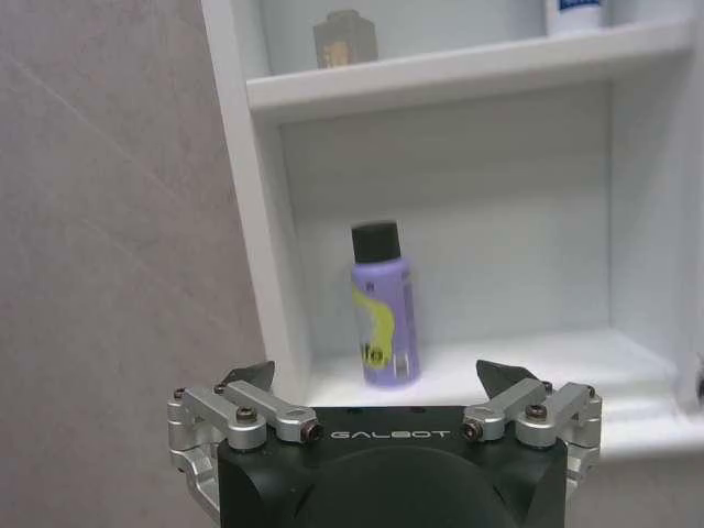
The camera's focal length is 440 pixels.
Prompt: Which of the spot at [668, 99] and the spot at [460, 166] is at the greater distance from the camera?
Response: The spot at [460, 166]

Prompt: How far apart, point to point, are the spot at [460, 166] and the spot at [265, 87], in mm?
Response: 173 mm

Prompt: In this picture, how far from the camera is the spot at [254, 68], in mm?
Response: 287 mm

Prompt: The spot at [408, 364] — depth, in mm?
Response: 318 mm

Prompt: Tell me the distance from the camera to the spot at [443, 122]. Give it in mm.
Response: 345 mm

